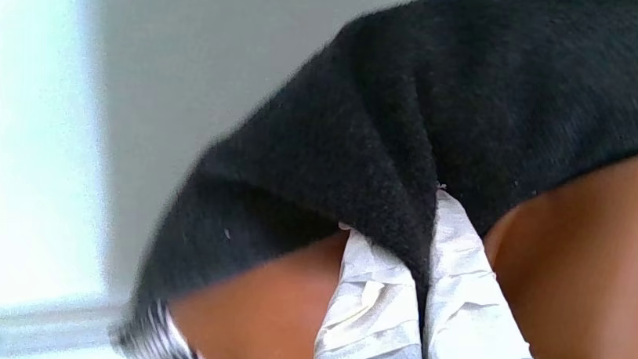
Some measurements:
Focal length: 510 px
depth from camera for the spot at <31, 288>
37.7 cm

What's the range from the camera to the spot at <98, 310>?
38.3 cm

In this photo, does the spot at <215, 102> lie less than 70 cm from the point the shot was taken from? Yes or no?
yes

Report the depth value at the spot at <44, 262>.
38.6 cm

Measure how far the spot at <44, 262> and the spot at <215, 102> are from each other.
17.5 cm

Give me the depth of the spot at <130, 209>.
41.2 cm

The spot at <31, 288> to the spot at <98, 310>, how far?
4.8 cm

